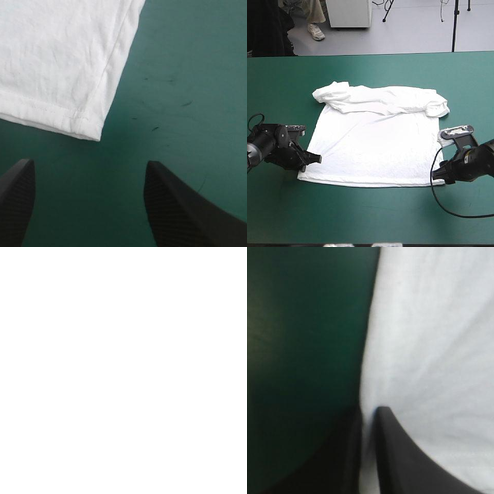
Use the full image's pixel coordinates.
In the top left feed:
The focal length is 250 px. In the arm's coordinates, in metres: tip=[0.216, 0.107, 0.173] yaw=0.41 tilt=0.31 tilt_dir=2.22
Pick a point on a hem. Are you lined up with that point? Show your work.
Hem: at (89, 134)
Going straight down, the gripper lands at: (96, 143)
Offset right in the picture: about -0.006 m
Offset up in the picture: about 0.009 m
Picture right, in the arm's axes = (cos(yaw), sin(yaw)) = (cos(0.41), sin(0.41)) = (0.917, 0.399)
Picture up, in the arm's axes = (-sin(yaw), cos(yaw)) = (-0.399, 0.917)
Move = offset right * picture right + offset up * picture up = -0.006 * (0.917, 0.399) + 0.009 * (-0.399, 0.917) = (-0.009, 0.006) m
Goal = tip + move = (0.216, 0.107) + (-0.009, 0.006) = (0.207, 0.113) m
Distance to move = sqrt((-0.009)^2 + 0.006^2) = 0.011 m
Lined up (within 0.02 m)? 0.011 < 0.02, so yes
